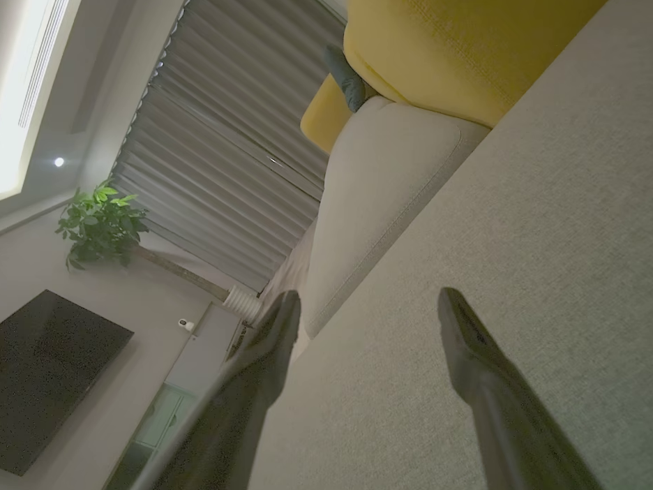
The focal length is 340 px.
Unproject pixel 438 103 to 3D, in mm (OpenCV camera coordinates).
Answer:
(259, -326, 794)

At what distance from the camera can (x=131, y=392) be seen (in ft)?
8.59

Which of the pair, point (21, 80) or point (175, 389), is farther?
point (21, 80)

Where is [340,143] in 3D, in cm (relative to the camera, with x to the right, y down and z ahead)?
(9.1, -61.0, 212.8)

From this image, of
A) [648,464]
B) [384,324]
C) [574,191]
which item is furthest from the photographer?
[384,324]

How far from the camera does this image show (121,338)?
9.342 feet

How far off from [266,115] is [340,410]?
12.504ft

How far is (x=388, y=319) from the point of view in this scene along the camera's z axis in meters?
0.33

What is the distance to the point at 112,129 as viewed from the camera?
3.84 metres

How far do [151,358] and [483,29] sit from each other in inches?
127.15

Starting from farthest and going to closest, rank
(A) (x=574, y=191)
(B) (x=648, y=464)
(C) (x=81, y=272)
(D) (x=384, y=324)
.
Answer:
(C) (x=81, y=272) > (D) (x=384, y=324) > (A) (x=574, y=191) > (B) (x=648, y=464)

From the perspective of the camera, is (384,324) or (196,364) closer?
(384,324)

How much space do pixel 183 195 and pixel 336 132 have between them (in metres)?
2.16

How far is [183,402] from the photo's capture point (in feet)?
8.00

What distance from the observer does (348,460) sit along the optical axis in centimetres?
25.8

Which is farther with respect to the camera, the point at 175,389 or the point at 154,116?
the point at 154,116

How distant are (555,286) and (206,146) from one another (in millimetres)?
4132

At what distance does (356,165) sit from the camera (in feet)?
3.75

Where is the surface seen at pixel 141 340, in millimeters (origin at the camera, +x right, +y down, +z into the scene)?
(-1560, 816, 3009)

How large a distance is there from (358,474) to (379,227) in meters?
0.47

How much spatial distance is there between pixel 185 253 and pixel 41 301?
5.461ft

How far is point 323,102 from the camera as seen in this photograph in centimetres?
275.7

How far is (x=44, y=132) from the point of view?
3211mm
